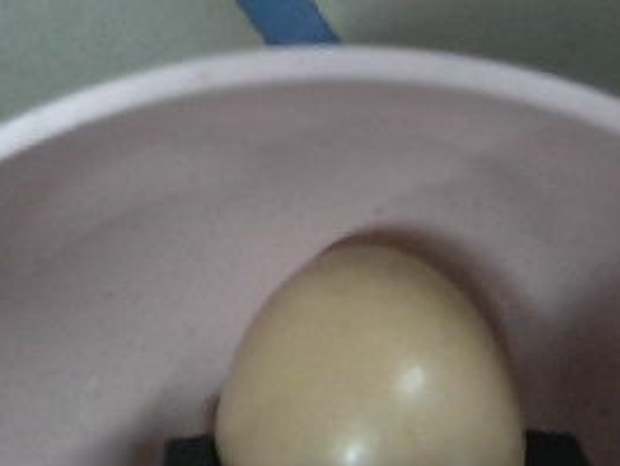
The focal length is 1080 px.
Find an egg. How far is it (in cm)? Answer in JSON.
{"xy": [366, 417], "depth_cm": 14.0}
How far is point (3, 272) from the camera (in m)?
0.149
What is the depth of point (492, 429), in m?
0.142
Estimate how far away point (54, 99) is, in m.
0.170
